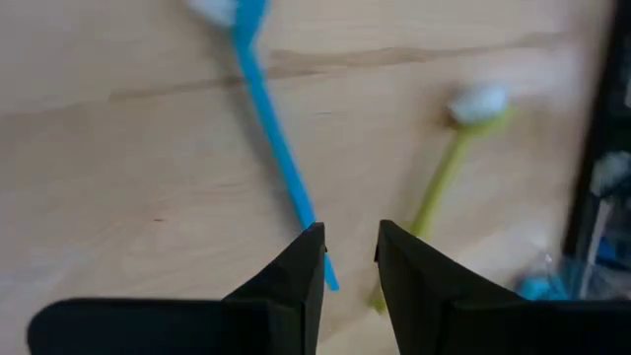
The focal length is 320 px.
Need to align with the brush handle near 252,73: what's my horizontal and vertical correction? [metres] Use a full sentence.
The gripper is lined up with the brush handle near 252,73 once it moves 0.045 meters to the left and 0.049 meters up.
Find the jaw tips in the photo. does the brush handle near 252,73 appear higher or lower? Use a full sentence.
In the photo, the brush handle near 252,73 appears higher than the jaw tips.
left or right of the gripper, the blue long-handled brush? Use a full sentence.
To grasp the blue long-handled brush, the jaws have to slide left.
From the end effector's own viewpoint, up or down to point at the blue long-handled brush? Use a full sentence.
In the wrist camera image, pointing straight at the blue long-handled brush requires the gripper to move up.
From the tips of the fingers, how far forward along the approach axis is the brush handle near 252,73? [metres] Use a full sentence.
Measured along the approach axis, the fingertips are short of the brush handle near 252,73 by 0.081 meters.
